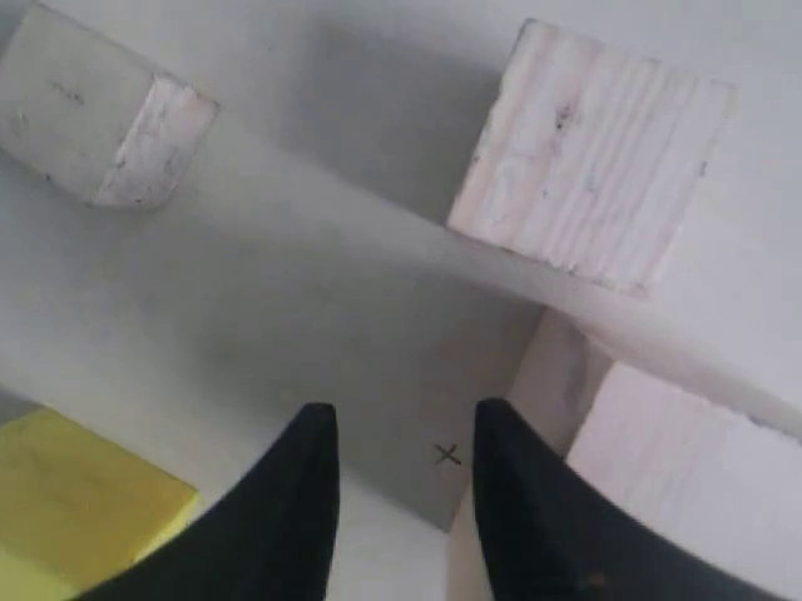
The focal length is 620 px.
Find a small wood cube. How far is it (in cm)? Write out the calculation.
Pixel: (599, 134)
Endpoints: (551, 264), (633, 54)
Size in pixels = √((633 − 551)² + (264 − 54)²) = 225 px
Actual size ≈ 4.8 cm
Distance = focal length × actual size / size in pixels = 620 × 4.8 / 225 = 13.2 cm
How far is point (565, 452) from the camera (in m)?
0.120
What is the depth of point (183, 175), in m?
0.201
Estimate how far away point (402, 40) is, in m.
0.193
